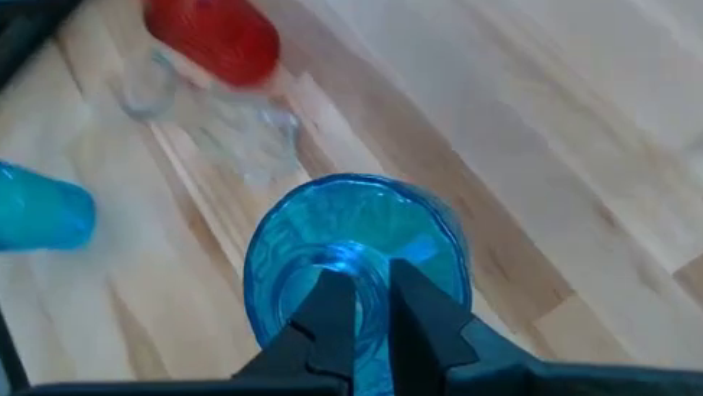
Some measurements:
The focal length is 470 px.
Relative to the camera, the spot at column 657, row 283 sits at a depth of 27 centimetres.
In the depth comparison of the spot at column 292, row 16 and the spot at column 399, row 253, the closer one is the spot at column 399, row 253.
The distance from the spot at column 425, row 0 to the spot at column 214, row 343 is 29 centimetres.
Between the spot at column 274, row 273 and the spot at column 214, row 343, the one closer to the camera is the spot at column 274, row 273.
Comparing how far the spot at column 425, row 0 and the spot at column 461, row 263 are from the camera, the nearer is the spot at column 461, row 263.
